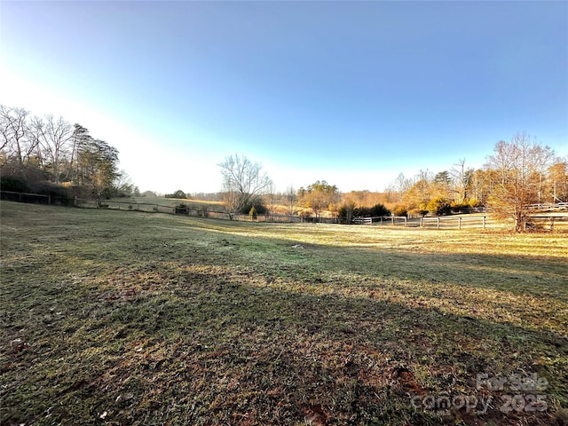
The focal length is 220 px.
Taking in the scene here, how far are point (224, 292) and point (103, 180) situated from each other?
31.5m

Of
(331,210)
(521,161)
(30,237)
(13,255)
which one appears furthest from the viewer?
(331,210)

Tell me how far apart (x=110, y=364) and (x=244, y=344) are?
1108 mm

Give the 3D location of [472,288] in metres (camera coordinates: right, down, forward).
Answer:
(3.26, 1.31, 3.73)

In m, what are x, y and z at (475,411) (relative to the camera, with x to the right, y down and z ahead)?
(1.30, 1.35, 1.47)

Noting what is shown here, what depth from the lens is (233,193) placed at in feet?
102

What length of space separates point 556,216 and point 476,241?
5545 millimetres

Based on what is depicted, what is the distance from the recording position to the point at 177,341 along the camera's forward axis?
2.12 meters

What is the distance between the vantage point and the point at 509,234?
35.7 ft

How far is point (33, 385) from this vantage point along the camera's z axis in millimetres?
1577

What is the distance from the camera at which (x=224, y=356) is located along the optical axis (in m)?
1.96

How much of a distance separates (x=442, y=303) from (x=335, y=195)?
1756 inches

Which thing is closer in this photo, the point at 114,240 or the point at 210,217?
the point at 114,240

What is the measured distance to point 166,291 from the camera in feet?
10.6

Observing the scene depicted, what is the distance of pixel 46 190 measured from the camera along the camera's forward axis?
18141 mm

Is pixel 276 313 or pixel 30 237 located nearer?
pixel 276 313

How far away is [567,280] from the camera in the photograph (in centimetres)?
425

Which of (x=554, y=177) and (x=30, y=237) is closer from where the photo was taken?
(x=30, y=237)

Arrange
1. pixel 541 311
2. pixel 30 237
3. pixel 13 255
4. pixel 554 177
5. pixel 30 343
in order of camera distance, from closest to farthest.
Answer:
pixel 30 343 < pixel 541 311 < pixel 13 255 < pixel 30 237 < pixel 554 177

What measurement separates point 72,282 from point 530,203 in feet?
58.7

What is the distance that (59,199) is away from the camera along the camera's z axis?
1822 centimetres

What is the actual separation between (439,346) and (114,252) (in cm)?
624

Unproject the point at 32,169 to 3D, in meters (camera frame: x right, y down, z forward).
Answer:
(-21.78, -3.73, 18.70)
